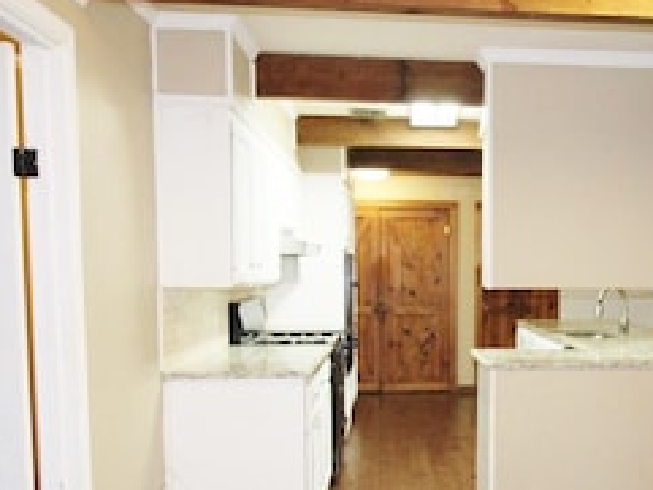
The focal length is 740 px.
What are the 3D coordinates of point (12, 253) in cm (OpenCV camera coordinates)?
(-91, 5, 253)

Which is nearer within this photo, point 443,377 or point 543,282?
point 543,282

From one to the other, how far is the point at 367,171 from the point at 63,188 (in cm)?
463

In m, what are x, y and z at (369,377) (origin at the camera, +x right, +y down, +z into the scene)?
(0.53, 1.52, 8.34)

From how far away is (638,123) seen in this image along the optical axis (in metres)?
3.65

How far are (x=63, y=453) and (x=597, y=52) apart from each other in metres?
2.94

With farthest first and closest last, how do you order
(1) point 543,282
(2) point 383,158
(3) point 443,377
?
(3) point 443,377, (2) point 383,158, (1) point 543,282

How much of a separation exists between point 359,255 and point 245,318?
131 inches

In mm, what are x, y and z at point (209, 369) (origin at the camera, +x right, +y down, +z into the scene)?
(-487, 578, 3478)

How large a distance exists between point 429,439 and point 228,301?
80.3 inches

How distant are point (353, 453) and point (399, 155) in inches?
112

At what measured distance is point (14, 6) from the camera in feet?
7.66

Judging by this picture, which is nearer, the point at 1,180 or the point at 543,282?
the point at 1,180

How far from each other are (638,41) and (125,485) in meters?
3.00

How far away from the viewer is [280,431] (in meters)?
3.41

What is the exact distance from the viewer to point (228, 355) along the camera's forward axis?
4.22 metres

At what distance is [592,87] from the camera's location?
369 cm

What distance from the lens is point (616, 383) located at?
11.6 ft

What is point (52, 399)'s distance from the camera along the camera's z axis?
254 centimetres

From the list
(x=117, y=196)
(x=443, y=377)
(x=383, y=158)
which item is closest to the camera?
(x=117, y=196)

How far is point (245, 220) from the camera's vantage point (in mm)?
3749

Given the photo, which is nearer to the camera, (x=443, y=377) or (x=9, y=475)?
(x=9, y=475)

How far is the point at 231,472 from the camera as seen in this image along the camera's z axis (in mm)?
3426
